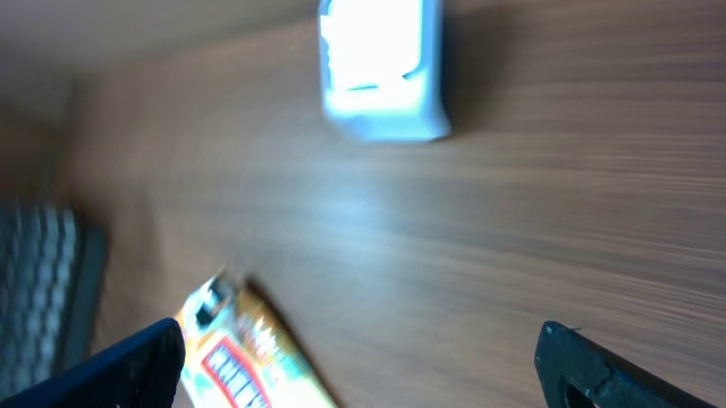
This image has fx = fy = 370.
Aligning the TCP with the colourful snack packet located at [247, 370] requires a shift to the left.
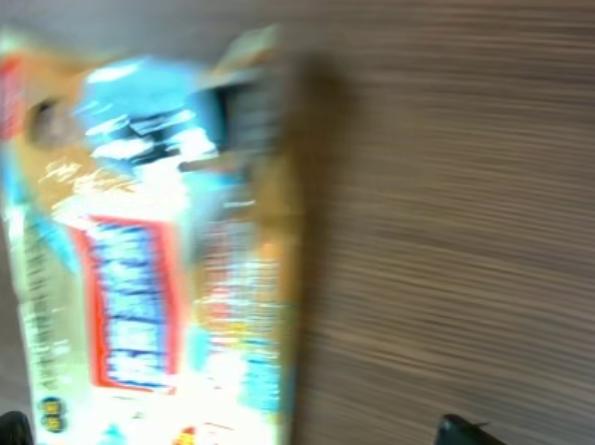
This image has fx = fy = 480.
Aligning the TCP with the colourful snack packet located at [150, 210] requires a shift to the left.
